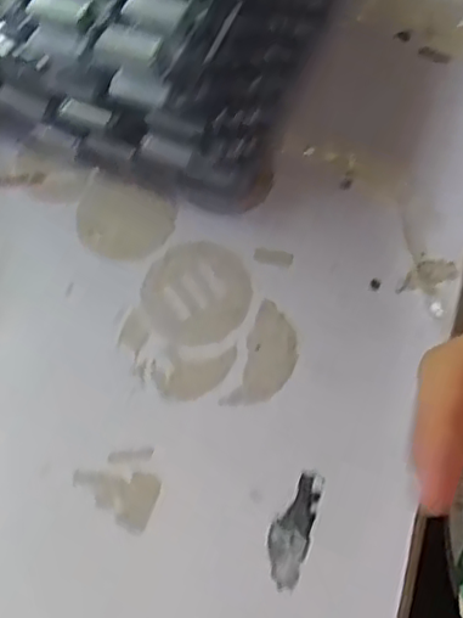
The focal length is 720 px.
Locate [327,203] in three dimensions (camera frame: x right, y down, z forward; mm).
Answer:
(51, -57, 386)

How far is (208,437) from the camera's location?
0.341 metres

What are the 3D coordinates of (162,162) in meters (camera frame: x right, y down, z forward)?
(-0.035, -0.075, 0.361)

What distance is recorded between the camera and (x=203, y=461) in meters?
0.336

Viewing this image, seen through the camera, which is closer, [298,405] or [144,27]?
[144,27]

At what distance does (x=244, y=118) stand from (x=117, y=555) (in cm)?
22.1

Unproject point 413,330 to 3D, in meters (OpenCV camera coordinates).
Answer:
(0.087, 0.009, 0.357)

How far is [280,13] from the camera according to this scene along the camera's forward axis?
1.301ft

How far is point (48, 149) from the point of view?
15.41 inches

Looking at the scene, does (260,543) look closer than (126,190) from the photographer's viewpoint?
Yes

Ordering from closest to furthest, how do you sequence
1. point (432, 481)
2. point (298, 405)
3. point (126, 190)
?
point (432, 481)
point (298, 405)
point (126, 190)

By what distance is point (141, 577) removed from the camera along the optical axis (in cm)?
32.0

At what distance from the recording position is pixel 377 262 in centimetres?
37.2

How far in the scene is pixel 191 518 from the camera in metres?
0.328

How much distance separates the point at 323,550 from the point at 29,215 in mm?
219

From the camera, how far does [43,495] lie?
1.091 ft

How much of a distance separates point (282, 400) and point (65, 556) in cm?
11.6

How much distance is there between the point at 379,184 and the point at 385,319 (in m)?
0.075

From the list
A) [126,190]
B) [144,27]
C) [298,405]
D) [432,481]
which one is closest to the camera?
[432,481]

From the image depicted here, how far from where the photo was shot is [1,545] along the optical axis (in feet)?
1.063

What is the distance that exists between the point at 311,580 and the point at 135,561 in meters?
0.074

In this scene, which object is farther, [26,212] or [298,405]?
[26,212]
